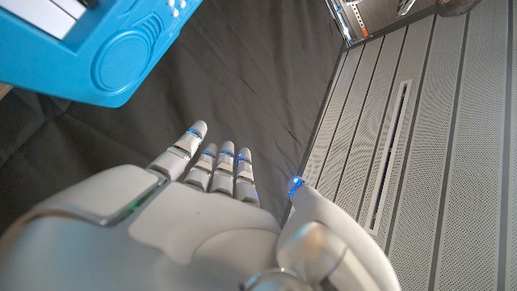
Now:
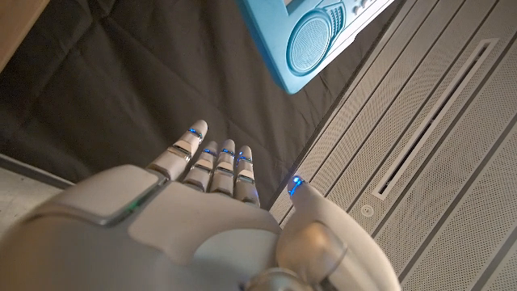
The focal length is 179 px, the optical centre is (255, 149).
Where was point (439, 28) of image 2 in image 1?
[368, 77]
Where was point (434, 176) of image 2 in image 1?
[412, 200]
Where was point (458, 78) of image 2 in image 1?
[396, 112]
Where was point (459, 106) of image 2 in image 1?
[406, 133]
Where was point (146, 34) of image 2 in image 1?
[109, 123]
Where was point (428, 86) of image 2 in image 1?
[377, 121]
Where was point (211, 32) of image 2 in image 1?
[179, 111]
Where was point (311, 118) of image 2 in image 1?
[288, 169]
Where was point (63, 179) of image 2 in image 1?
out of view
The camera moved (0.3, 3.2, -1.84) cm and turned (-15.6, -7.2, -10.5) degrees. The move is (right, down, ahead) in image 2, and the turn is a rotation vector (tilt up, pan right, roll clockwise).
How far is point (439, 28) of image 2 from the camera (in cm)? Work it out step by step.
Match in image 1: (368, 77)
Lens distortion: small, but non-square pixels can throw off triangulation
Depth ≈ 135.1 cm
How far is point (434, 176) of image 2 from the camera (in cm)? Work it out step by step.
Match in image 1: (412, 200)
Lens distortion: small
Without the rotation = (412, 200) rotated by (15.6, 7.2, 10.5) degrees = (436, 184)
Shift in y = 184 - 176 = 8 px, too small to triangulate
Depth ≈ 101.9 cm
